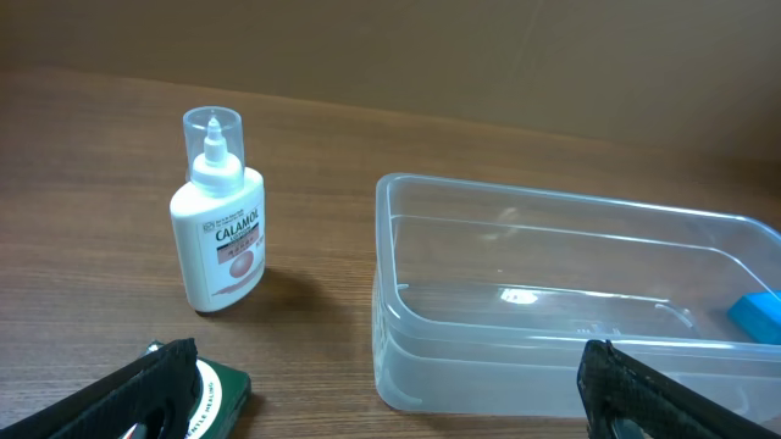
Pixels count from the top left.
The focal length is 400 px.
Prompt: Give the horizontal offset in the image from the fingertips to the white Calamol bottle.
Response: left 0.099 metres

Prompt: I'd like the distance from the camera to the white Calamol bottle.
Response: 0.228 metres

